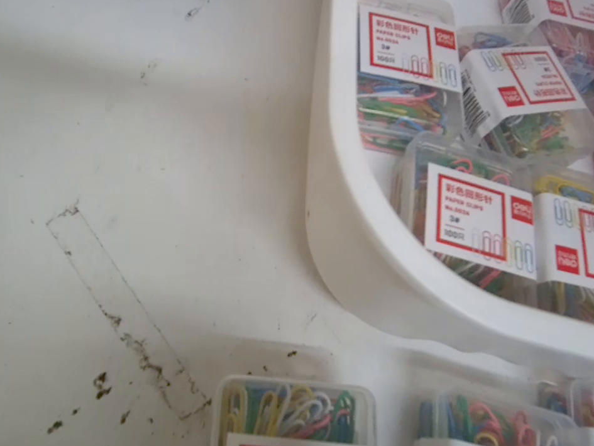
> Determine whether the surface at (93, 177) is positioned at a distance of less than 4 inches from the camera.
nope
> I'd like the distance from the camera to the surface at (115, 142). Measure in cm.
about 16.7 centimetres
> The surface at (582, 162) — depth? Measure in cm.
about 20.7 centimetres
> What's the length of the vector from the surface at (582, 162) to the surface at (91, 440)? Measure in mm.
about 230 millimetres
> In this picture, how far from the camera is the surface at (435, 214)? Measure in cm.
about 16.2 centimetres
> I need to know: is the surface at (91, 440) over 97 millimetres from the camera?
yep
